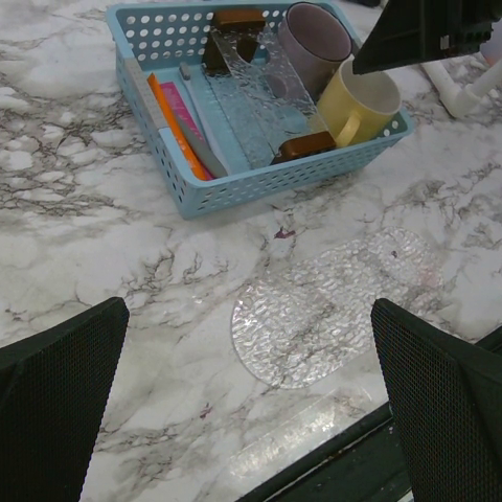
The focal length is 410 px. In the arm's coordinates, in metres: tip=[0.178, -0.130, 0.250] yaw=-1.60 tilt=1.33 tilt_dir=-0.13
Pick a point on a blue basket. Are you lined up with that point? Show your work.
Blue basket: pixel (157, 36)
Spot straight below the gripper: (160, 388)
Offset right in the picture ≈ -0.049 m
Offset up in the picture ≈ 0.354 m
Picture right, in the arm's axes = (cos(yaw), sin(yaw)) = (cos(-1.60), sin(-1.60)) = (-0.029, -1.000)
Picture up, in the arm's axes = (-sin(yaw), cos(yaw)) = (1.000, -0.029)
Move = offset right × picture right + offset up × picture up = -0.049 × (-0.029, -1.000) + 0.354 × (1.000, -0.029) = (0.355, 0.039) m
Target = tip + move = (0.178, -0.130) + (0.355, 0.039) = (0.533, -0.091) m
Length of the move = √(0.355² + 0.039²) = 0.357 m
Lined up (within 0.02 m)? 0.357 ≥ 0.02, so no
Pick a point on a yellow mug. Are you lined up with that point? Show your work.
Yellow mug: pixel (358, 105)
Spot straight below the gripper: (160, 388)
Offset right in the picture ≈ 0.158 m
Offset up in the picture ≈ 0.275 m
Picture right, in the arm's axes = (cos(yaw), sin(yaw)) = (cos(-1.60), sin(-1.60)) = (-0.029, -1.000)
Picture up, in the arm's axes = (-sin(yaw), cos(yaw)) = (1.000, -0.029)
Move = offset right × picture right + offset up × picture up = 0.158 × (-0.029, -1.000) + 0.275 × (1.000, -0.029) = (0.270, -0.166) m
Target = tip + move = (0.178, -0.130) + (0.270, -0.166) = (0.448, -0.296) m
Length of the move = √(0.270² + (-0.166)²) = 0.317 m
Lined up (within 0.02 m)? 0.317 ≥ 0.02, so no
